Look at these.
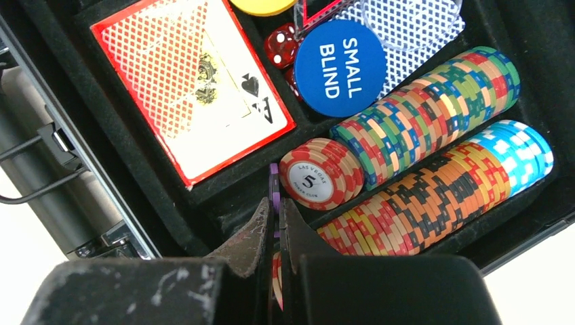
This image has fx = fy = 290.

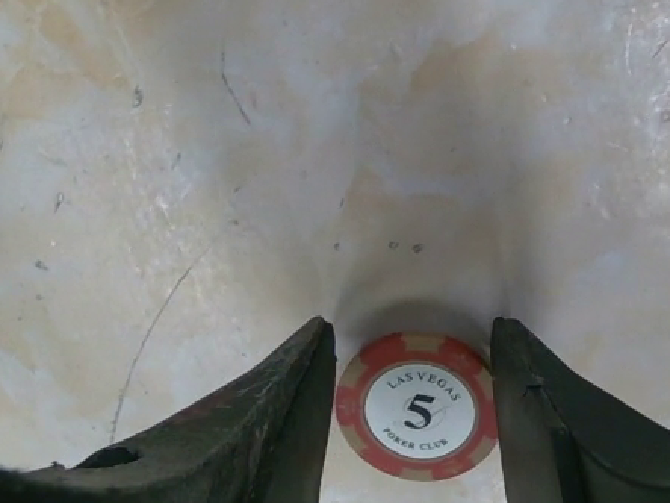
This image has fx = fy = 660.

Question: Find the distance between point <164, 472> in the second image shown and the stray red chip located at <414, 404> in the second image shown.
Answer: Approx. 9.2 cm.

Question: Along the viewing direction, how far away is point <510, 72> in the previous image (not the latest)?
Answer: Approx. 14.4 cm.

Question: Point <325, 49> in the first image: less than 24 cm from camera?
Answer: Yes.

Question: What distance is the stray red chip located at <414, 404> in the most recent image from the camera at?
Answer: Approx. 15.3 cm.

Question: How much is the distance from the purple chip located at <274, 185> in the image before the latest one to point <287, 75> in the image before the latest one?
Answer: Approx. 6.1 cm.

